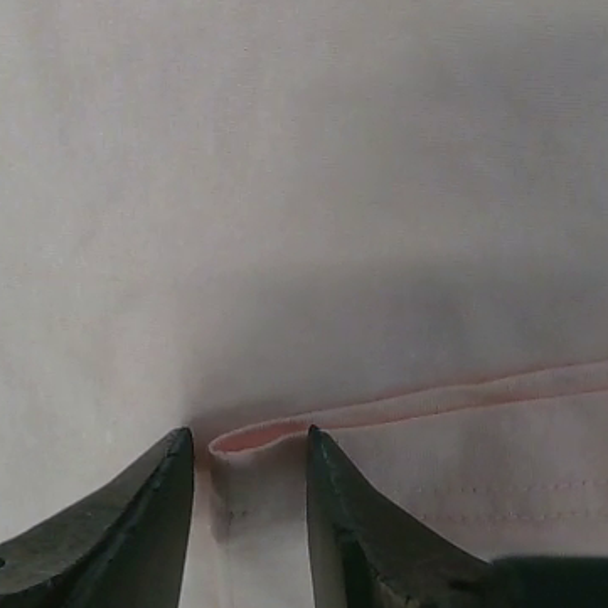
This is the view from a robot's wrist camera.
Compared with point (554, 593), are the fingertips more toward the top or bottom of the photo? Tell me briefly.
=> The fingertips are nearer the top of the photo than point (554, 593).
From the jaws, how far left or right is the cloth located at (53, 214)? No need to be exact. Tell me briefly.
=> About 4 cm left.
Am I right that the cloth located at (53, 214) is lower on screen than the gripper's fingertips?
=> No.
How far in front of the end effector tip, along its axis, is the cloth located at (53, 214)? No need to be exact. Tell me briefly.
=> Something like 3 cm.
